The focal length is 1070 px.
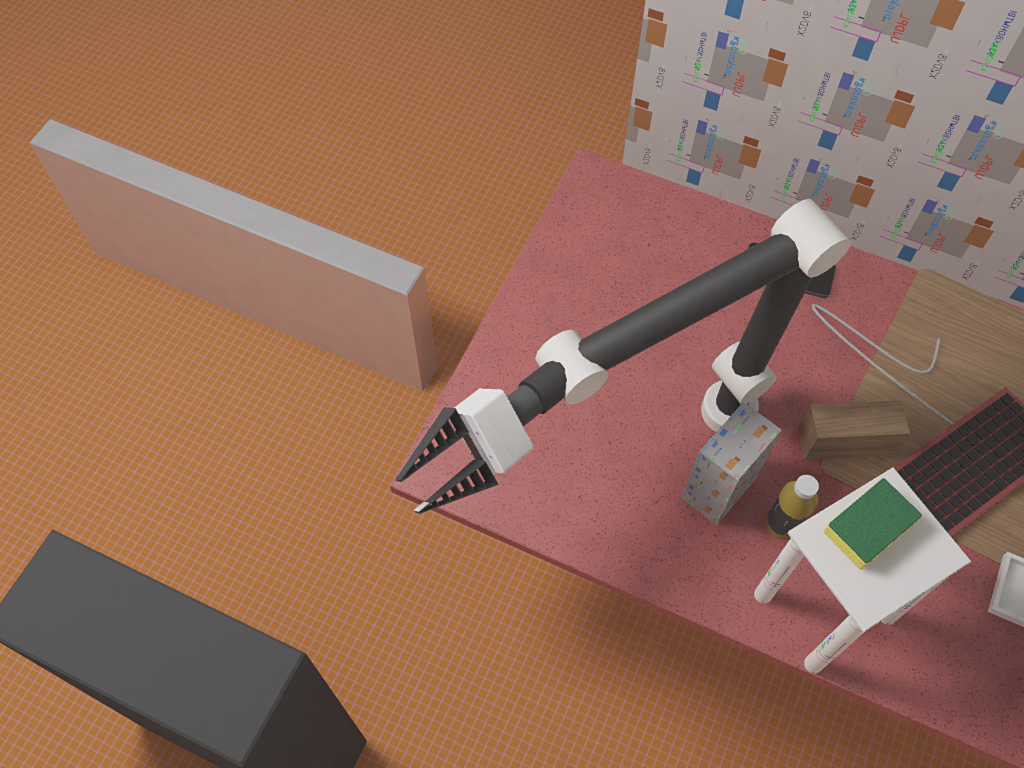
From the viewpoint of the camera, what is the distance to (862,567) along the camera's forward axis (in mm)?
1276

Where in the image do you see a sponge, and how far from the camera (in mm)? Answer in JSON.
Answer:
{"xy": [872, 523], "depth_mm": 1281}

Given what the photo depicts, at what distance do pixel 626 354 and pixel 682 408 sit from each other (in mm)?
391

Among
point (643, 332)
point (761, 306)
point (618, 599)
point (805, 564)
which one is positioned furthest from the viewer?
point (618, 599)

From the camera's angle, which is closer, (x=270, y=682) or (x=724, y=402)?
(x=270, y=682)

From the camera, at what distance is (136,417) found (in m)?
2.40

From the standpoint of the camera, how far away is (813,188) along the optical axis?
7.280ft

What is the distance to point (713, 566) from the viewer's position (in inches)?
61.14

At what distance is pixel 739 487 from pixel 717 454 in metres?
0.08

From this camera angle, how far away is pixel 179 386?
2440 millimetres

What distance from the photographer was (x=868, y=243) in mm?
2283

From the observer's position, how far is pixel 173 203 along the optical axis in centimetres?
218.5

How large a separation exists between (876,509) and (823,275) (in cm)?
59.9

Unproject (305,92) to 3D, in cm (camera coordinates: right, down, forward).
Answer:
(-55.4, -78.1, 285.5)

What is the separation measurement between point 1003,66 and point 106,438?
76.45 inches

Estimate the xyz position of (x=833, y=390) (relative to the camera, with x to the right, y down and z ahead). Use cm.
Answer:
(51.0, 1.0, 168.8)

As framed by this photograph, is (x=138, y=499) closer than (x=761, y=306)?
No

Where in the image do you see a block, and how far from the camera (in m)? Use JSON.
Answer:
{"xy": [853, 430], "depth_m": 1.564}

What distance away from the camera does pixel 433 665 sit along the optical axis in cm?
214.5
